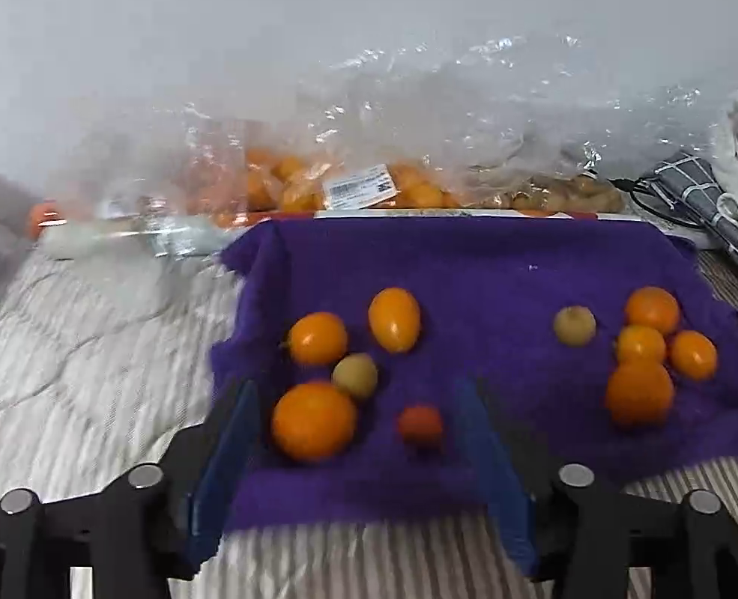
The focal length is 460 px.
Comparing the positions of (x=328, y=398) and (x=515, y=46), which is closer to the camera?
(x=328, y=398)

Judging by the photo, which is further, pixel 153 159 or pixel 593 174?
pixel 593 174

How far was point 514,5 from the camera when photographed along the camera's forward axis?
36.8 cm

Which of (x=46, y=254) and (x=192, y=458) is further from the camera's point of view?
(x=46, y=254)

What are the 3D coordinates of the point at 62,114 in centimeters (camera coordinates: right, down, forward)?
(-33.6, -19.6, 39.3)

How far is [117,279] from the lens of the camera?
33.1 centimetres

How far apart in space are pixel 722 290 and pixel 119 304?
522 millimetres

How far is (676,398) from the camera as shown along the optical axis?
246 mm

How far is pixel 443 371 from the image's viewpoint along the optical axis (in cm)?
27.0

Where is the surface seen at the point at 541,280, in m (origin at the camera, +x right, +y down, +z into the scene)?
(0.132, -0.013, 0.336)

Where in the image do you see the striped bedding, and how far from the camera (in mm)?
(91,319), 297 mm

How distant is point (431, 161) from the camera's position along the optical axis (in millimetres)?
394

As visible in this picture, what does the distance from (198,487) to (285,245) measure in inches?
10.25

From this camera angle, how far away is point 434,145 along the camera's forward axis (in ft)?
1.30

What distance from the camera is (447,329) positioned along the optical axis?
297 mm

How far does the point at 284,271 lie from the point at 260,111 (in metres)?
0.20

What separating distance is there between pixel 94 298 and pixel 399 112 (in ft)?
1.01

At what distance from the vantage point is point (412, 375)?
26.7 cm
